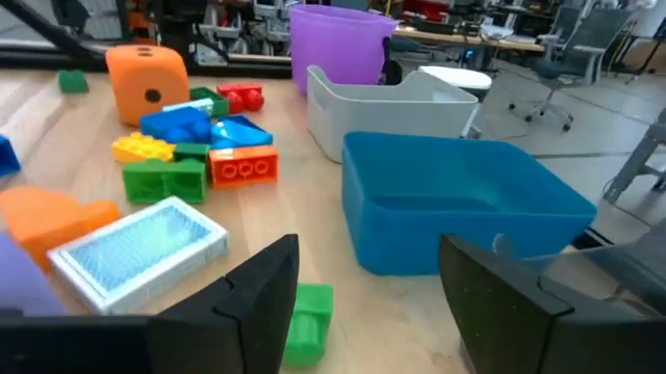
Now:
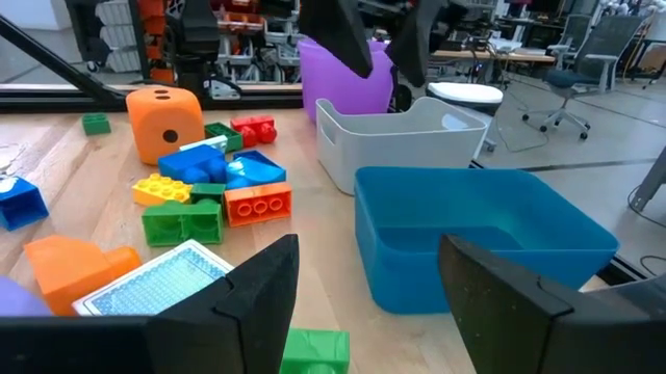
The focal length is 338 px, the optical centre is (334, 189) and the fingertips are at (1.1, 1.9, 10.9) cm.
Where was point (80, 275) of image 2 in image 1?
[56, 225]
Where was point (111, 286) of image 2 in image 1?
[89, 238]
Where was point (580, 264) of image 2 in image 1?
[556, 229]
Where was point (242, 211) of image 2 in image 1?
[227, 172]
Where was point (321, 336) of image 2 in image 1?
[303, 288]
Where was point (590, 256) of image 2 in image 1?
[567, 221]
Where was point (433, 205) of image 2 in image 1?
[421, 173]
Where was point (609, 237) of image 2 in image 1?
[586, 204]
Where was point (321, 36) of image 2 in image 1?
out of view
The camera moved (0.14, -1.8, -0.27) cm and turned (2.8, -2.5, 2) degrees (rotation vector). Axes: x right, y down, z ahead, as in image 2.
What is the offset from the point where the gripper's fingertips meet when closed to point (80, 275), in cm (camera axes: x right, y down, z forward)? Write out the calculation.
Match in image 1: (56, 225)
Lens distortion: small
With the camera's turn undone = (56, 225) rotated by (-2.8, 2.5, -2) degrees = (80, 249)
Parallax in y = 249 - 275 = -26 px
Pixels from centre = 249 - 189 = 60 px
Depth = (focal length * move down - pixels from centre * move ahead) / parallax = (338 * (-1.8) - 60 * (-0.27)) / (-26) = (-608.4 - (-16.2)) / (-26) = -592.2 / (-26) = 22.8 cm
Right of the camera ~ -17.4 cm
Down from the camera ~ 5.9 cm
Offset = (right, down, depth) - fingertips = (-17.4, 5.9, 22.8) - (1.1, 1.9, 10.9) = (-18.5, 4.0, 11.9) cm
Between the fingers? no
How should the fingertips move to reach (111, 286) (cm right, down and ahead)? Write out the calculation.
Match in image 1: (89, 238)
Lens distortion: small
With the camera's turn undone = (89, 238) rotated by (-2.8, 2.5, -2) degrees = (111, 261)
Parallax in y = 261 - 286 = -25 px
Pixels from centre = 261 - 189 = 72 px
Depth = (focal length * move down - pixels from centre * move ahead) / parallax = (338 * (-1.8) - 72 * (-0.27)) / (-25) = (-608.4 - (-19.44)) / (-25) = -588.96 / (-25) = 23.6 cm
Right of the camera ~ -15.8 cm
Down from the camera ~ 6.9 cm
Offset = (right, down, depth) - fingertips = (-15.8, 6.9, 23.6) - (1.1, 1.9, 10.9) = (-16.9, 5.0, 12.7) cm
Between the fingers? no
